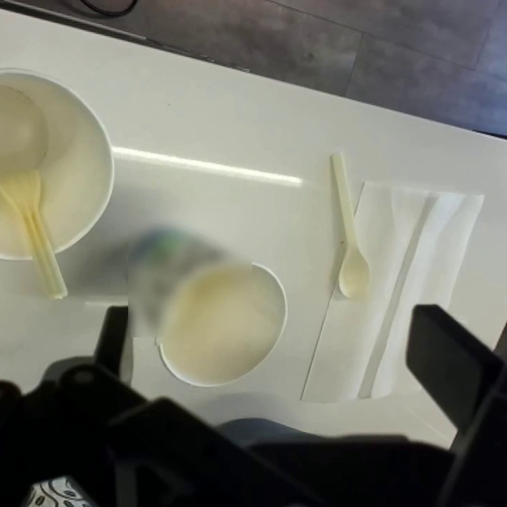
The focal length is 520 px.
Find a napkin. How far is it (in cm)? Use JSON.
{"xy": [415, 222], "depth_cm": 50.2}
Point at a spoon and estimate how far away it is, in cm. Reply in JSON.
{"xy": [353, 270], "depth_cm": 48.6}
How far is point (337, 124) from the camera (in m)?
0.427
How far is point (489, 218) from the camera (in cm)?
54.2
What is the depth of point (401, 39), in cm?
141.6
